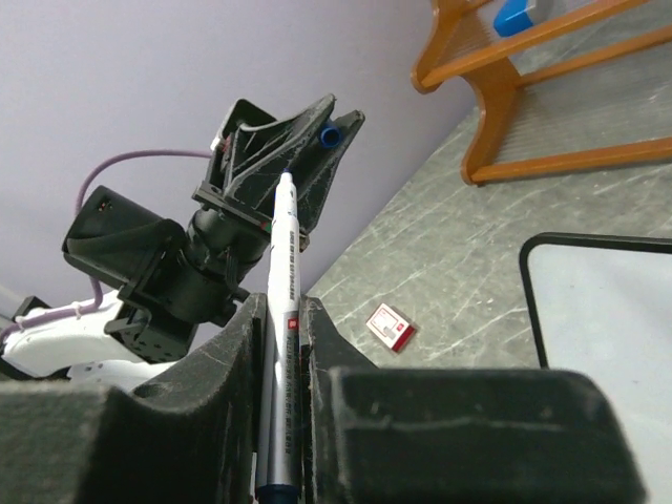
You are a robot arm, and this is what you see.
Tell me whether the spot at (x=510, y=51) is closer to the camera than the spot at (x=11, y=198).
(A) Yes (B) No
A
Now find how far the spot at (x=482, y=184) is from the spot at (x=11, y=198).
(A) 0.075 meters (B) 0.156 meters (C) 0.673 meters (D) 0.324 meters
C
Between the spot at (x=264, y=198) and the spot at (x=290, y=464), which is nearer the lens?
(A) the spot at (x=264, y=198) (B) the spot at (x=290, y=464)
B
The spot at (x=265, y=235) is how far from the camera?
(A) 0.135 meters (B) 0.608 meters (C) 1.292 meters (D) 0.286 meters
D
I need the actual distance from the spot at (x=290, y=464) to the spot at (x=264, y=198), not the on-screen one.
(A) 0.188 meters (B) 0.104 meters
A
